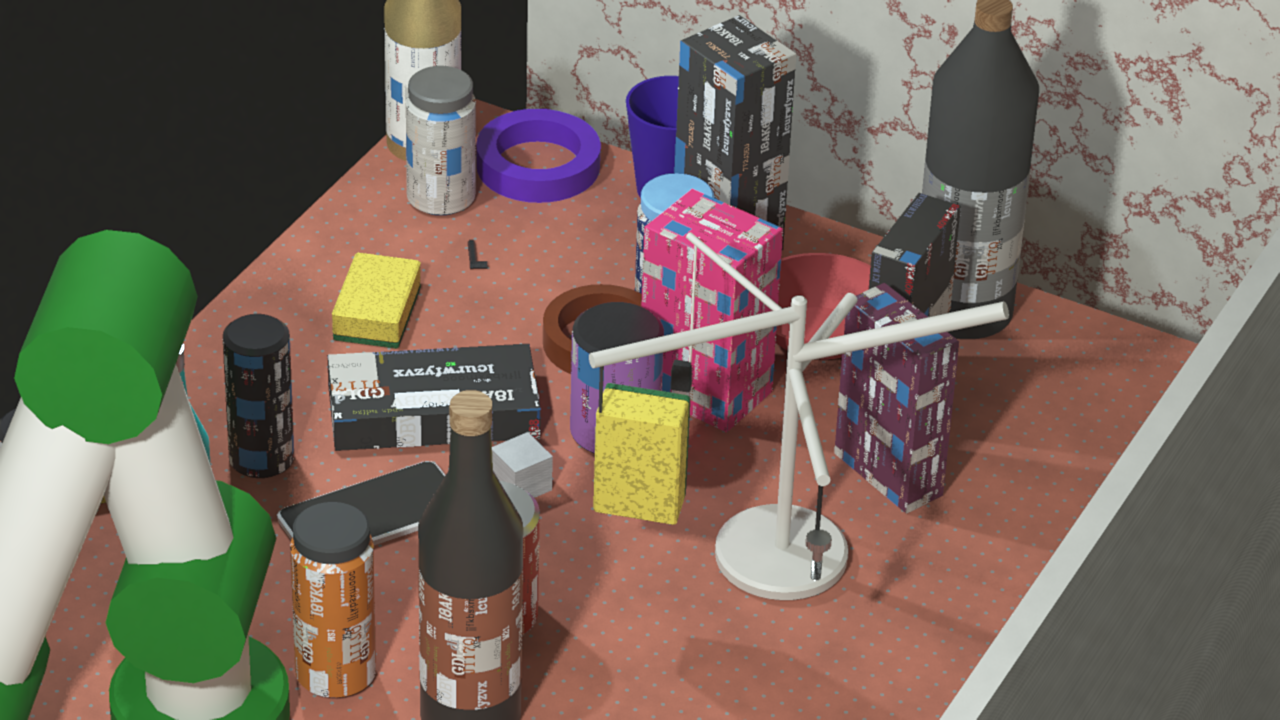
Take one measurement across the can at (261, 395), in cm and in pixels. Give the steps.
Real size ≈ 5.1 cm
Opposite edges: (226, 397), (291, 394)
Size in pixels = sqrt((291 - 226)^2 + (397 - 394)^2) = 65 px
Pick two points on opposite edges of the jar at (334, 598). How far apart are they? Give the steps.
Real size ≈ 6.1 cm
Opposite edges: (292, 600), (374, 598)
Size in pixels = sqrt((374 - 292)^2 + (600 - 598)^2) = 82 px
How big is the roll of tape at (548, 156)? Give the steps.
Real size ≈ 11.0 cm
Opposite edges: (476, 156), (599, 156)
Size in pixels = 599 - 476 = 123 px
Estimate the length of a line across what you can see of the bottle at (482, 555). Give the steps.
Real size ≈ 7.5 cm
Opposite edges: (418, 555), (522, 555)
Size in pixels = 522 - 418 = 104 px
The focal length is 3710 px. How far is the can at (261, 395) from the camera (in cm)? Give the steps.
Distance from the camera = focal length * real size / size in pixels = 3710 * 5.1 / 65 = 291.1 cm
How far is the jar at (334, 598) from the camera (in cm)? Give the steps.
Distance from the camera = focal length * real size / size in pixels = 3710 * 6.1 / 82 = 276.0 cm
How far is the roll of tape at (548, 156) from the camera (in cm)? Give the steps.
Distance from the camera = focal length * real size / size in pixels = 3710 * 11.0 / 123 = 331.8 cm
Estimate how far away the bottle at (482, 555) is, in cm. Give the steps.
Distance from the camera = focal length * real size / size in pixels = 3710 * 7.5 / 104 = 267.5 cm
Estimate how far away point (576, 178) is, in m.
3.301
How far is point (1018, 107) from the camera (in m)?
3.027
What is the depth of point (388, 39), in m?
3.281
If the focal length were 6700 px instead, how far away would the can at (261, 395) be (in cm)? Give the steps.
Distance from the camera = focal length * real size / size in pixels = 6700 * 5.1 / 65 = 525.7 cm
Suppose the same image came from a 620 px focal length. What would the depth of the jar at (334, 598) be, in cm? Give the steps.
Distance from the camera = focal length * real size / size in pixels = 620 * 6.1 / 82 = 46.1 cm
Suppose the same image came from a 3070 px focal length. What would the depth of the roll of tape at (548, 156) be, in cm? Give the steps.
Distance from the camera = focal length * real size / size in pixels = 3070 * 11.0 / 123 = 274.6 cm
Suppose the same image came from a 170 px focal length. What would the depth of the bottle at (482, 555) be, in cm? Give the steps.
Distance from the camera = focal length * real size / size in pixels = 170 * 7.5 / 104 = 12.3 cm
